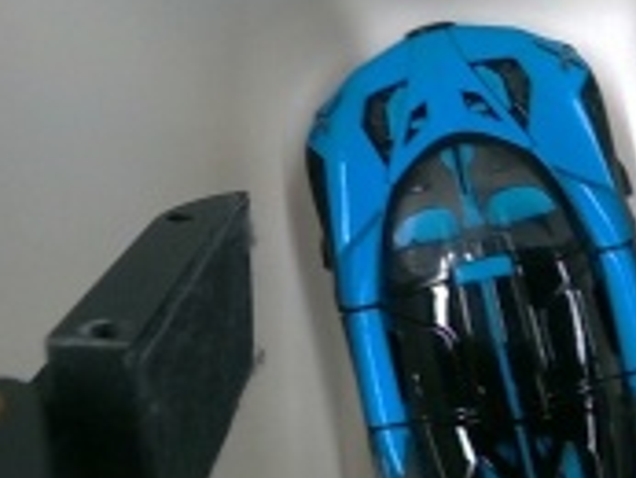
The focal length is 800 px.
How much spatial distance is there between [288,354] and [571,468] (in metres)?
0.076

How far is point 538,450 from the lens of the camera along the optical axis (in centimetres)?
14.9

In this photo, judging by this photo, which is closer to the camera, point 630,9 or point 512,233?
point 512,233

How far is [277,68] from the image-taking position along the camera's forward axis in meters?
0.213

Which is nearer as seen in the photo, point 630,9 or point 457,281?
point 457,281

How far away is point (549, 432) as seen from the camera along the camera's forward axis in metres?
0.149

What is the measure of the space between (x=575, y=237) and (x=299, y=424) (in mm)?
81

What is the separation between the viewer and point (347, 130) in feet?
0.586

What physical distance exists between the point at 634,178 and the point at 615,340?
4.9 centimetres

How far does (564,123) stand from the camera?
0.165m

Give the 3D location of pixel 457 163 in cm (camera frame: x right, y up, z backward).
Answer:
(3.0, 1.6, -16.7)

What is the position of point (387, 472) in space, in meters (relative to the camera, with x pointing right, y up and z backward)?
(0.015, -0.046, -0.162)

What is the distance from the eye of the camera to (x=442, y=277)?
0.160 m

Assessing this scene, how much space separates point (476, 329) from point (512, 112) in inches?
1.88

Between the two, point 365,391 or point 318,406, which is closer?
point 365,391

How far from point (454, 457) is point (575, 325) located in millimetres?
35

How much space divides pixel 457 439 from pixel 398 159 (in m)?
0.059

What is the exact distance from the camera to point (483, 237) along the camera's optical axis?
6.28 inches

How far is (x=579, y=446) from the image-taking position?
14.8cm

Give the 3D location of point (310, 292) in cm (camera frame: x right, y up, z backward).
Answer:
(-0.1, -1.3, -20.0)

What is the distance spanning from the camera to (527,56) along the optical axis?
0.562ft
